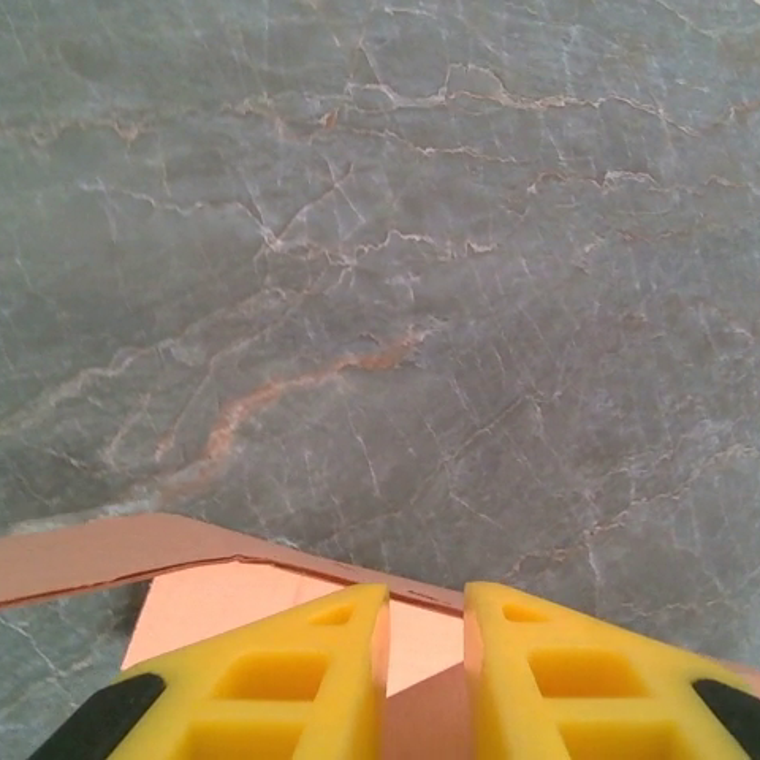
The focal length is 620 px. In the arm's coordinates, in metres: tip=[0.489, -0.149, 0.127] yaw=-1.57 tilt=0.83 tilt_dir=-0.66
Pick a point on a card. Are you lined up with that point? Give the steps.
Card: pixel (222, 599)
Where the gripper would land if lowered vertically: (229, 554)
Error right in the picture ≈ -0.001 m
Error up in the picture ≈ -0.012 m
Picture right, in the arm's axes = (cos(yaw), sin(yaw)) = (cos(-1.57), sin(-1.57)) = (0.001, -1.000)
Picture up, in the arm's axes = (-sin(yaw), cos(yaw)) = (1.000, 0.001)
Move = error right × picture right + error up × picture up = -0.001 × (0.001, -1.000) + (-0.012) × (1.000, 0.001) = (-0.012, 0.001) m
Target = tip + move = (0.489, -0.149) + (-0.012, 0.001) = (0.477, -0.148) m
Length of the move = √((-0.012)² + 0.001²) = 0.012 m
Lined up (within 0.02 m)? 0.012 < 0.02, so yes
